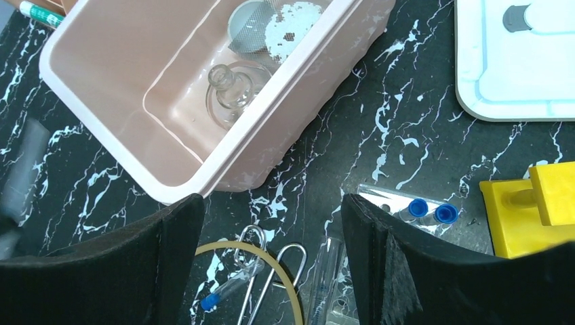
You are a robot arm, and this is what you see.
* **L/R of the yellow rubber tube at (244,246) w.r.t. gripper:** left
* **the yellow rubber tube at (244,246) distance from viewpoint (millimeters):** 316
